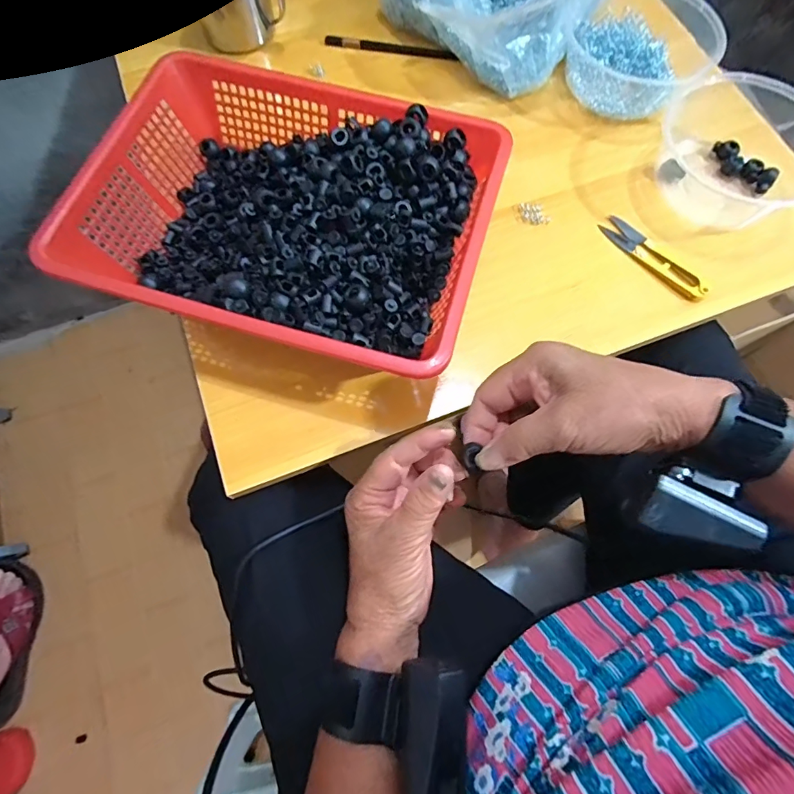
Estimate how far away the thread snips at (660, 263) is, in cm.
39.9
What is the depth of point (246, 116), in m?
0.326
